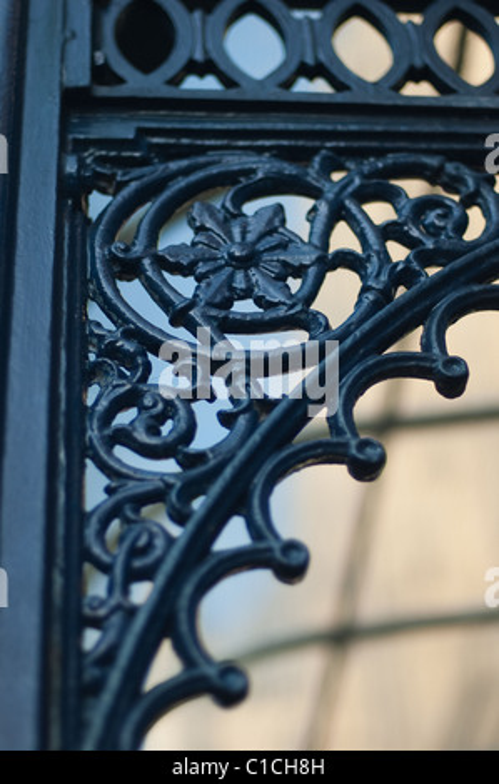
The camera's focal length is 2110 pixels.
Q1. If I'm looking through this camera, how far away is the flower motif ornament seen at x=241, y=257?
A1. 1.26m.

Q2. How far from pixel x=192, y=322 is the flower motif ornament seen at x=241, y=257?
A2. 0.06m.

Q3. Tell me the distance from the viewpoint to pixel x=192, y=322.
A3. 1.22m.

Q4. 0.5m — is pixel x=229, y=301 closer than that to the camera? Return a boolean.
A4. False

